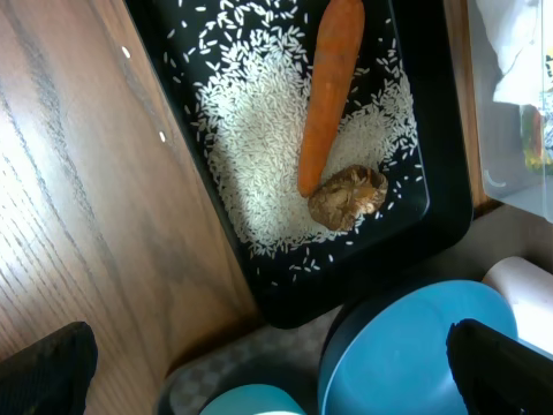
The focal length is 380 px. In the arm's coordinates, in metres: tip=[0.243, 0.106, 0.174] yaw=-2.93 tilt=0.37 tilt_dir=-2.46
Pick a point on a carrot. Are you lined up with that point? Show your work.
Carrot: at (343, 19)
Where the gripper would land: (186, 184)
Gap right in the picture ≈ 0.099 m
Gap up in the picture ≈ 0.108 m
Picture right, in the arm's axes = (cos(yaw), sin(yaw)) = (cos(-2.93), sin(-2.93)) = (-0.978, -0.210)
Picture up, in the arm's axes = (-sin(yaw), cos(yaw)) = (0.210, -0.978)
Move = gap right · picture right + gap up · picture up = 0.099 · (-0.978, -0.210) + 0.108 · (0.210, -0.978) = (-0.074, -0.126) m
Goal = tip + move = (0.243, 0.106) + (-0.074, -0.126) = (0.169, -0.020) m
Distance to move = √((-0.074)² + (-0.126)²) = 0.146 m
Lined up (within 0.02 m)? 0.146 ≥ 0.02, so no
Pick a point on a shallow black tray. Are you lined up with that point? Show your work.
Shallow black tray: at (400, 238)
Where the gripper would land: (186, 184)
Gap right in the picture ≈ 0.179 m
Gap up in the picture ≈ -0.057 m
Picture right, in the arm's axes = (cos(yaw), sin(yaw)) = (cos(-2.93), sin(-2.93)) = (-0.978, -0.210)
Picture up, in the arm's axes = (-sin(yaw), cos(yaw)) = (0.210, -0.978)
Move = gap right · picture right + gap up · picture up = 0.179 · (-0.978, -0.210) + (-0.057) · (0.210, -0.978) = (-0.187, 0.018) m
Goal = tip + move = (0.243, 0.106) + (-0.187, 0.018) = (0.056, 0.124) m
Distance to move = √((-0.187)² + 0.018²) = 0.188 m
Lined up (within 0.02 m)? 0.188 ≥ 0.02, so no
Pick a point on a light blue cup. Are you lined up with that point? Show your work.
Light blue cup: at (249, 398)
Where the gripper would land: (186, 184)
Gap right in the picture ≈ 0.037 m
Gap up in the picture ≈ -0.173 m
Picture right, in the arm's axes = (cos(yaw), sin(yaw)) = (cos(-2.93), sin(-2.93)) = (-0.978, -0.210)
Picture up, in the arm's axes = (-sin(yaw), cos(yaw)) = (0.210, -0.978)
Move = gap right · picture right + gap up · picture up = 0.037 · (-0.978, -0.210) + (-0.173) · (0.210, -0.978) = (-0.073, 0.161) m
Goal = tip + move = (0.243, 0.106) + (-0.073, 0.161) = (0.170, 0.267) m
Distance to move = √((-0.073)² + 0.161²) = 0.177 m
Lined up (within 0.02 m)? 0.177 ≥ 0.02, so no
